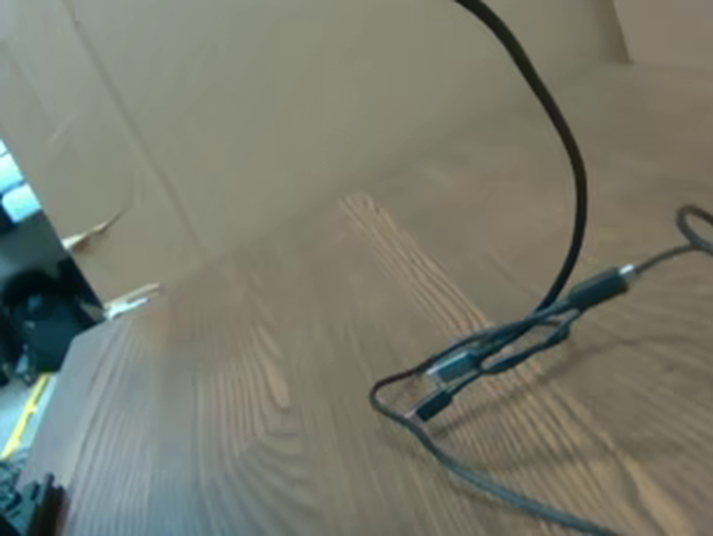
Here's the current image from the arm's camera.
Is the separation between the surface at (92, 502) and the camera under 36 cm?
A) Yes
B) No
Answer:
B
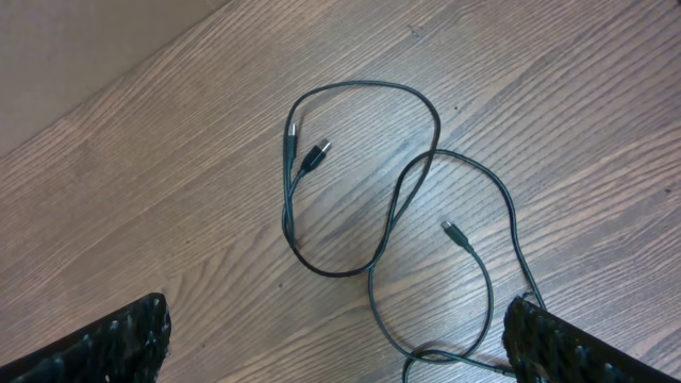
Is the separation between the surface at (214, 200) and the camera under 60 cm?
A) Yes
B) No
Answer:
A
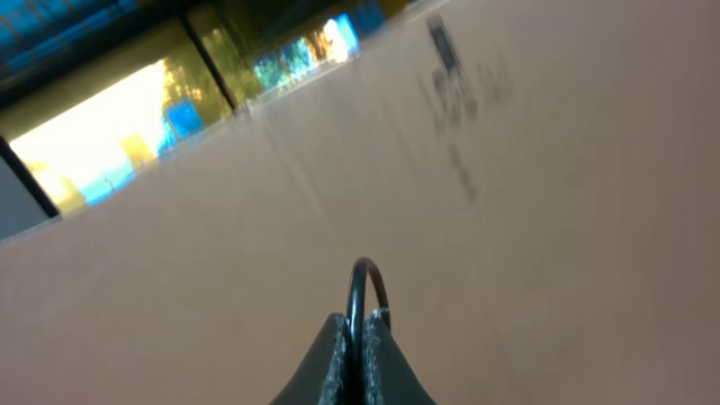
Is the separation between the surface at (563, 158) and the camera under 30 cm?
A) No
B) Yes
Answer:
A
